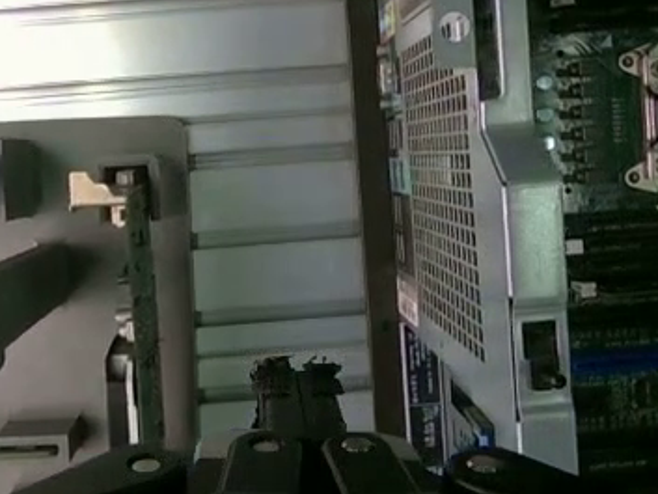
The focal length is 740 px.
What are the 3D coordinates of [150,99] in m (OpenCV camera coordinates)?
(-0.089, -0.073, 0.355)

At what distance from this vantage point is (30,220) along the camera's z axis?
35.2 cm

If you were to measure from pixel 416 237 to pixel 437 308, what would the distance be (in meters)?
0.037

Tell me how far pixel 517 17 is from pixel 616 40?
0.541ft

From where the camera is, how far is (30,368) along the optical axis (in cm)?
36.0

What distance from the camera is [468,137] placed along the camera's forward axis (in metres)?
0.233

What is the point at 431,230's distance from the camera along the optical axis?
29.3cm

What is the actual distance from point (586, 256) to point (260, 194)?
160 mm

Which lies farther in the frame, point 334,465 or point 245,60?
point 245,60

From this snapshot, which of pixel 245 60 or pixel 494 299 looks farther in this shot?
pixel 245 60

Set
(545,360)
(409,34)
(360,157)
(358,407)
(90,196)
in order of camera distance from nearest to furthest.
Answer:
(545,360) < (90,196) < (409,34) < (360,157) < (358,407)

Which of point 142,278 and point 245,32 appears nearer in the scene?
point 142,278

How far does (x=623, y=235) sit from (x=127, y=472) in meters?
0.320

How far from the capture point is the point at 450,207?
26.3 cm

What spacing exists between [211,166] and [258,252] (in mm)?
49

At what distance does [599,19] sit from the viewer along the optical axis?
1.166ft

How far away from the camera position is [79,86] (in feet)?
1.150

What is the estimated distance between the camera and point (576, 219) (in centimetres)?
36.6

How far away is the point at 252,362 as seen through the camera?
0.378 m

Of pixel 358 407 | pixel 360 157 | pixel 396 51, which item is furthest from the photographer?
pixel 358 407

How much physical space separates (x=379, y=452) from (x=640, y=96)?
304 mm

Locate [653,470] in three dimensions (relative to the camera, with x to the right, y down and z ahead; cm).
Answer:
(15.9, 11.0, 38.9)

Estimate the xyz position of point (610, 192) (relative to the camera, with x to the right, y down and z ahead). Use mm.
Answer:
(136, -27, 369)
